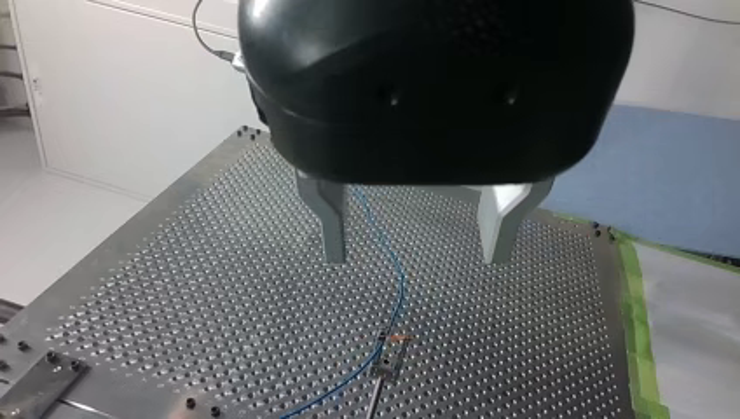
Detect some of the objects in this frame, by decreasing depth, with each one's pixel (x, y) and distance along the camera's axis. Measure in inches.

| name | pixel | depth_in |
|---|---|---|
| white cabinet | [128, 102] | 69.4 |
| white cabinet | [679, 63] | 57.9 |
| blue cable | [381, 236] | 36.5 |
| green tape | [644, 391] | 29.1 |

